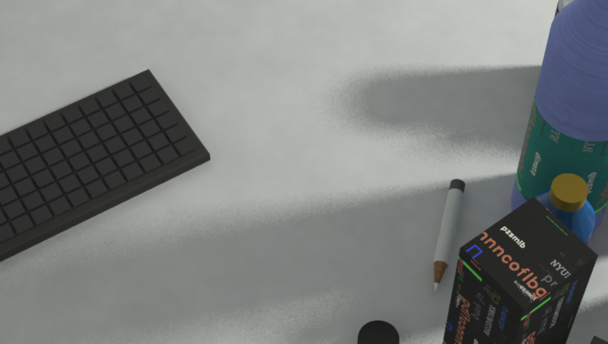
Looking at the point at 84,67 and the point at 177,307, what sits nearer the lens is the point at 177,307.
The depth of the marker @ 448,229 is forty-two inches.
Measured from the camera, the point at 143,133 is forty-five inches away.
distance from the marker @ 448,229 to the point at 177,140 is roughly eleven inches
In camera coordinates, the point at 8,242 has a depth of forty-two inches.
